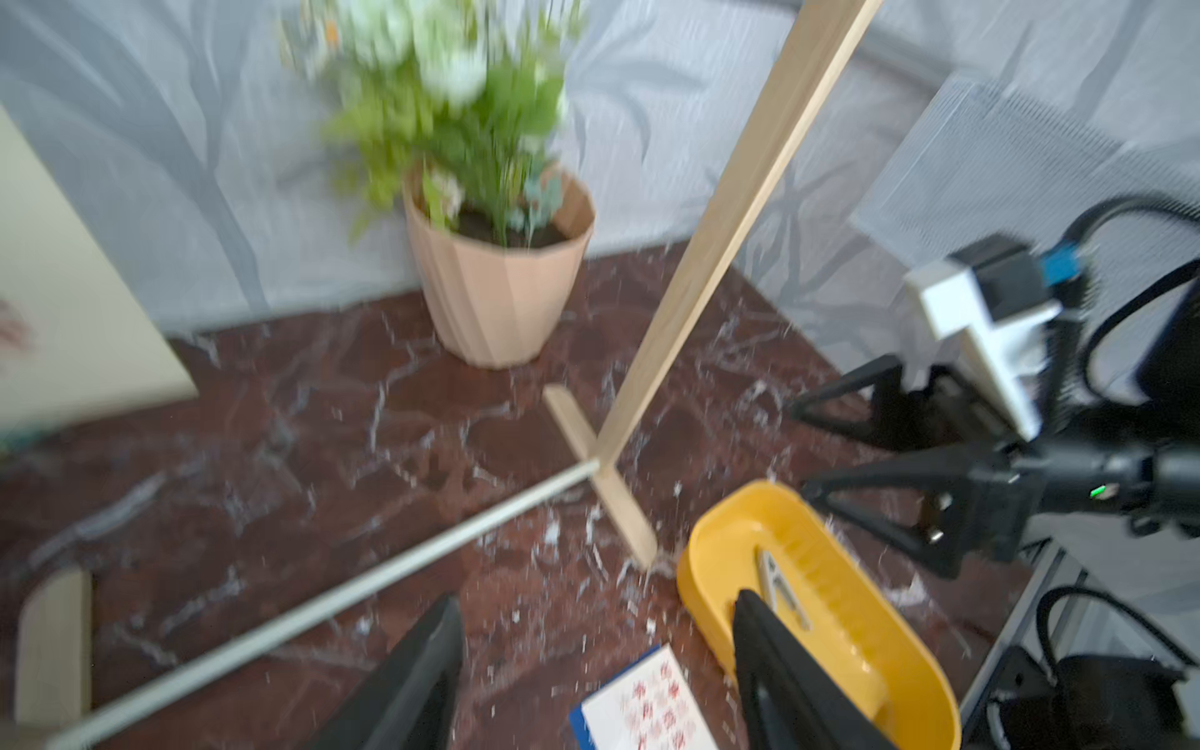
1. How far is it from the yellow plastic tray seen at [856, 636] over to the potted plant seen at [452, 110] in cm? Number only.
58.1
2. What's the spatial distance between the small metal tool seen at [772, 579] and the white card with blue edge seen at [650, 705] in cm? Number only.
17.2
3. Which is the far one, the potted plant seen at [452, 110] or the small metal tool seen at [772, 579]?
small metal tool
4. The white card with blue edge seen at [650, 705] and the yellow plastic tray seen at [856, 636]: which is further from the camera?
yellow plastic tray
